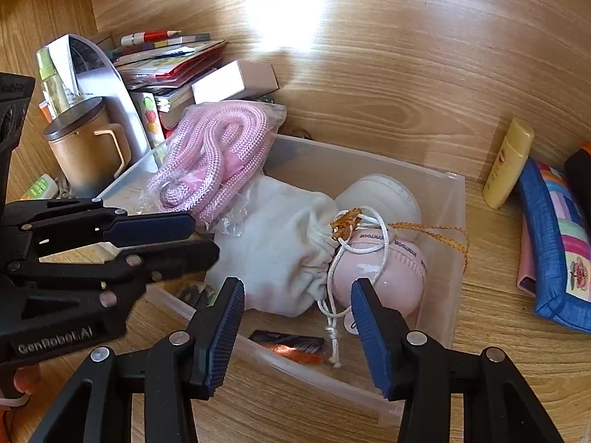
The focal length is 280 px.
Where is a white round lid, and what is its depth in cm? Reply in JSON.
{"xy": [378, 198], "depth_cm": 17.7}
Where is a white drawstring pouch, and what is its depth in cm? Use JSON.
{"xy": [273, 246], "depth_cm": 15.5}
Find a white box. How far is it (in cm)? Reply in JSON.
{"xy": [233, 80], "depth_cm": 25.0}
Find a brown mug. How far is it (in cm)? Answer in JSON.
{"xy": [85, 149], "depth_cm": 24.3}
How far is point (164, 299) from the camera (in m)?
0.121
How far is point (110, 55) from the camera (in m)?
0.297
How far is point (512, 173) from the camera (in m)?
0.213
